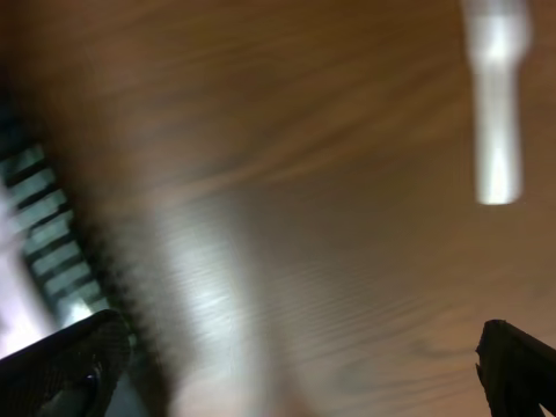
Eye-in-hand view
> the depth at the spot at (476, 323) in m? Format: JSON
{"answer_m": 0.337}
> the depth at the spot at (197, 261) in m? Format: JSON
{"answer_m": 0.272}
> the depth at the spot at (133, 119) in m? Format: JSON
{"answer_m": 0.233}
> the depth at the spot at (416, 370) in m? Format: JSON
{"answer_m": 0.346}
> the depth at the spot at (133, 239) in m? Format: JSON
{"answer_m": 0.260}
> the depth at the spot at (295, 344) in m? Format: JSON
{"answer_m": 0.312}
